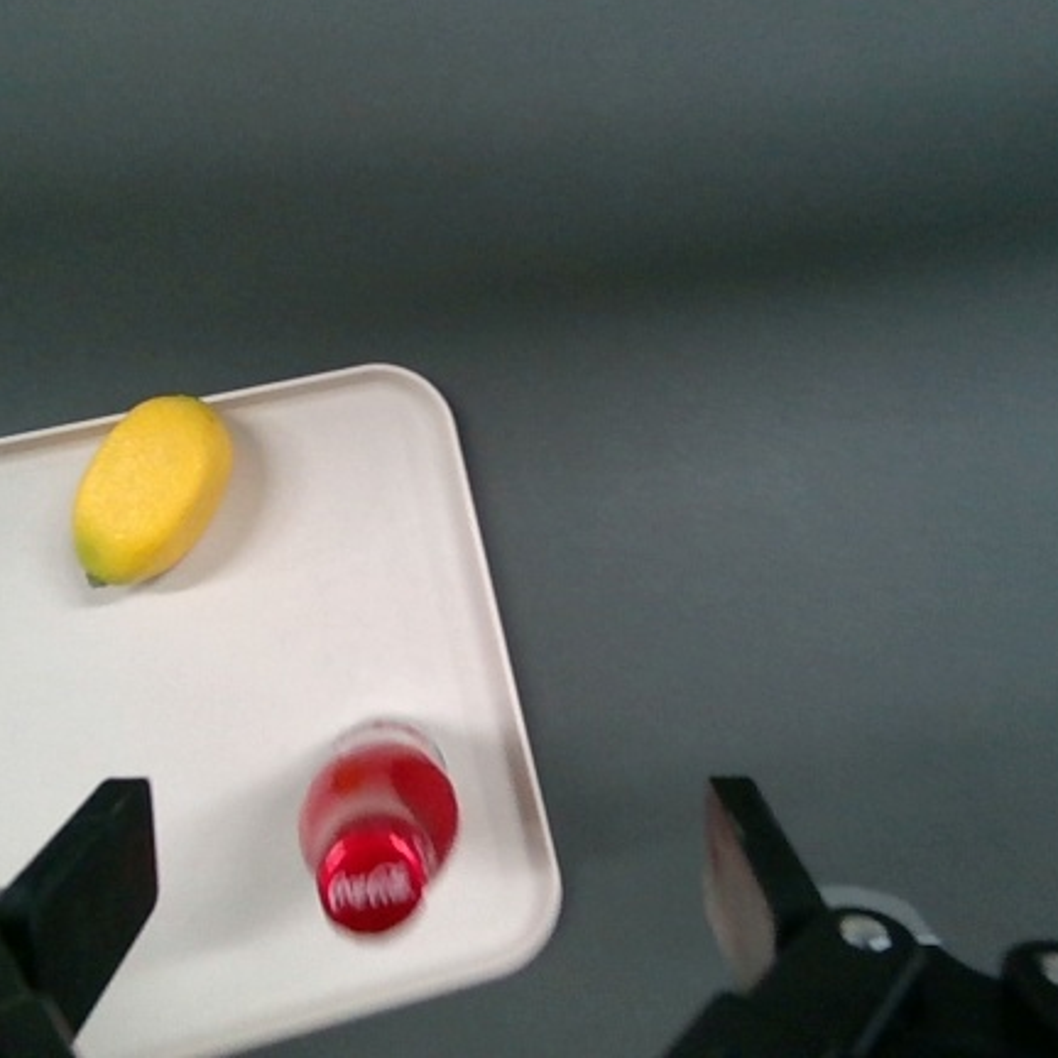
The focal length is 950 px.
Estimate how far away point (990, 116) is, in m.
0.498
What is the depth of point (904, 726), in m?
0.436
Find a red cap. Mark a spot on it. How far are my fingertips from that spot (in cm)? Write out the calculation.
Where the fingertips would meet: pixel (419, 796), depth ≈ 15.5 cm
Red cap: pixel (373, 875), depth ≈ 31.1 cm
Forward = object depth − fingertip depth = 31.1 − 15.5 = 15.6 cm
Right of the fingertips ≈ -2.5 cm
Down from the fingertips ≈ 8.0 cm
Distance = √(forward² + right² + down²) = √(15.6² + (-2.5)² + 8.0²) = 17.7 cm
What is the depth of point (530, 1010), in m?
0.396
